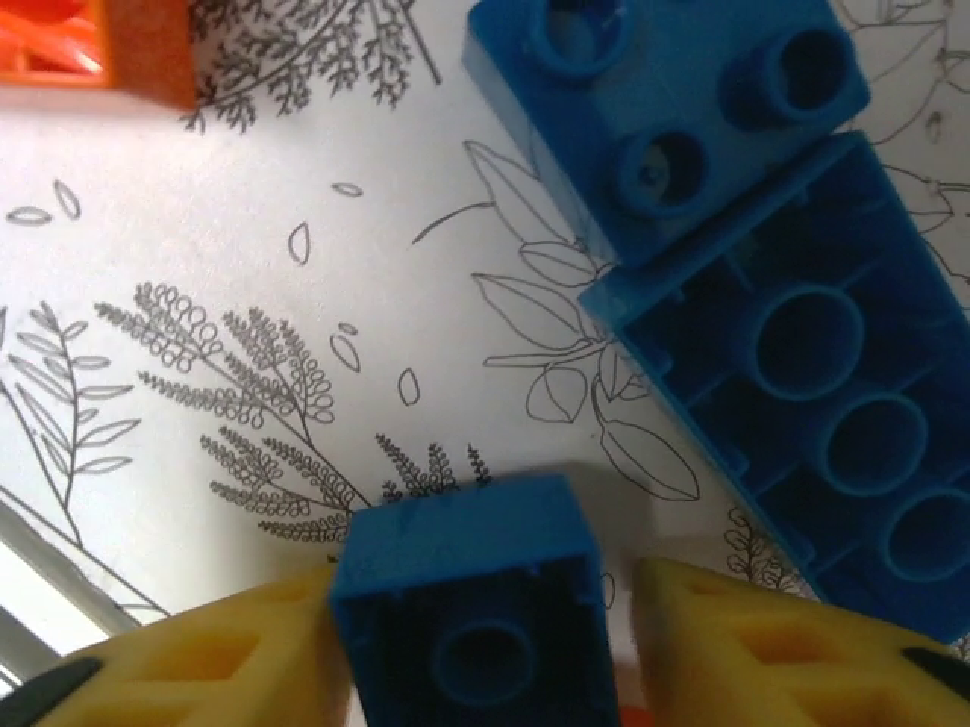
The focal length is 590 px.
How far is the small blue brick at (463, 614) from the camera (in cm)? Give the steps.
Real size: about 3.2 cm
Edges: (340, 629), (600, 598)
Size in the image = sqrt((600 - 340)^2 + (629 - 598)^2) = 262 px
Depth = focal length * real size / size in the image = 590 * 3.2 / 262 = 7.2 cm
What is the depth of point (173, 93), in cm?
6.7
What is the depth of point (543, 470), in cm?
9.1
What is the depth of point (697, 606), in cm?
7.3
